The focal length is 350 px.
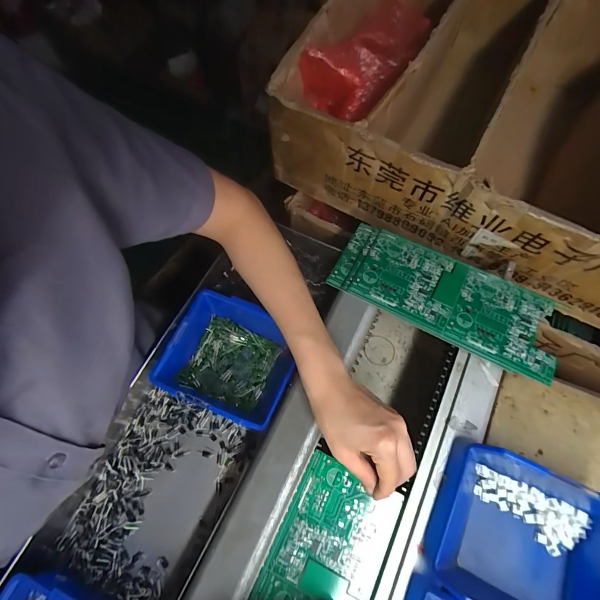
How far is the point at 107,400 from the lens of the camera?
27.0 centimetres

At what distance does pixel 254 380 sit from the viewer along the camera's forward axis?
411 millimetres

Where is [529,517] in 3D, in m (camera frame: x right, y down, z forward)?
(0.212, 0.201, 0.319)

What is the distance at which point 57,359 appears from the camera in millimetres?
233

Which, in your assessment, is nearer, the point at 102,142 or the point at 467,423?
the point at 102,142

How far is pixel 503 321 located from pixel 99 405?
0.385 metres

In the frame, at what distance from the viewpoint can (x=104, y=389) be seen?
0.260m

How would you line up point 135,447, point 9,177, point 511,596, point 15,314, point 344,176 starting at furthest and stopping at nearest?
point 344,176
point 135,447
point 511,596
point 15,314
point 9,177

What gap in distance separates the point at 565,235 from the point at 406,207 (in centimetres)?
16.5

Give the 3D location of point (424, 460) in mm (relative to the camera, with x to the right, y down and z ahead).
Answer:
(123, 157, 339)

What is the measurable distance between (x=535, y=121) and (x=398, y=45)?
0.286 meters

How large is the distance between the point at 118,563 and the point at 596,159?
84.5 centimetres

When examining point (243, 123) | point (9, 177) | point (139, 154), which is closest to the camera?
point (9, 177)

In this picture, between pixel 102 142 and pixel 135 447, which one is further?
pixel 135 447

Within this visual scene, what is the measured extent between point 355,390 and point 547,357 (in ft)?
0.663

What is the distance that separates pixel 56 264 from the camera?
221 mm

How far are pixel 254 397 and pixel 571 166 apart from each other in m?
0.632

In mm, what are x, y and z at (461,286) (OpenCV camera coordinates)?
(179, -15, 382)

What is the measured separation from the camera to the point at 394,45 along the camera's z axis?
0.468 m

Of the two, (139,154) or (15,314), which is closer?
(15,314)

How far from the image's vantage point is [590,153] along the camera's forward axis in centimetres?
54.8

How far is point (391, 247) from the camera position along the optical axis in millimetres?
408

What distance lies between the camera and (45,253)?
0.216 m
